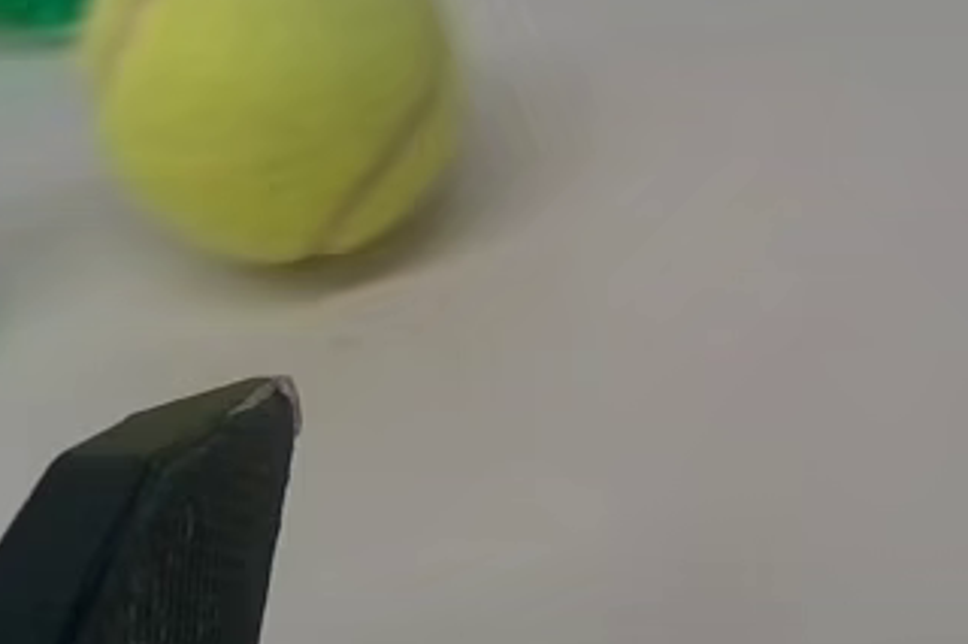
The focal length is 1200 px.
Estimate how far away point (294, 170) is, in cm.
19.0
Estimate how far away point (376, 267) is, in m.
0.217
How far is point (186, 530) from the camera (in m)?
0.077
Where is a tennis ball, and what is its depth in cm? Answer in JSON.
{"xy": [270, 71], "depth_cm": 18.3}
